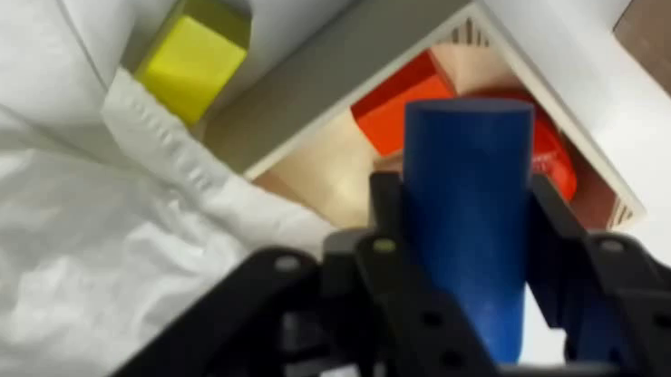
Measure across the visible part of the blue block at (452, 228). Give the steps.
Physical span: about 2.5 cm
Edge pixels: (410, 227), (525, 232)
Apparent span = sqrt((525 - 410)^2 + (232 - 227)^2) = 115 px
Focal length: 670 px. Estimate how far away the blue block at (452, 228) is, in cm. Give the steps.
Depth = focal length * physical span / apparent span = 670 * 2.5 / 115 = 14.6 cm
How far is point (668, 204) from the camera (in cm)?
38.3
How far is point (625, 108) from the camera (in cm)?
34.2
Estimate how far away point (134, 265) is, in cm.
25.5
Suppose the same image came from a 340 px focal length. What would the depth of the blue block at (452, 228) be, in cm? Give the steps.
Depth = focal length * physical span / apparent span = 340 * 2.5 / 115 = 7.4 cm
